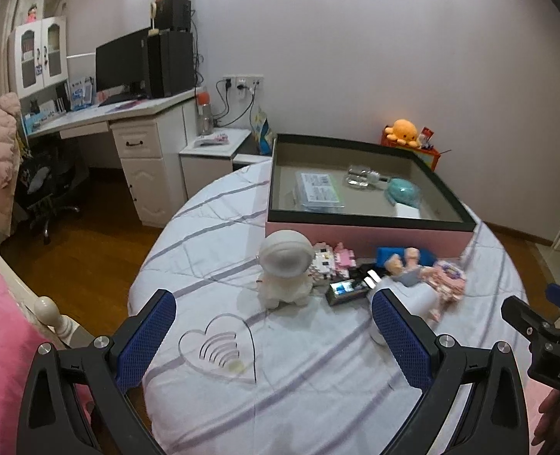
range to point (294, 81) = 1.151 meters
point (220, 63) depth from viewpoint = 1.119 meters
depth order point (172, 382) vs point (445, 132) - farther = point (445, 132)
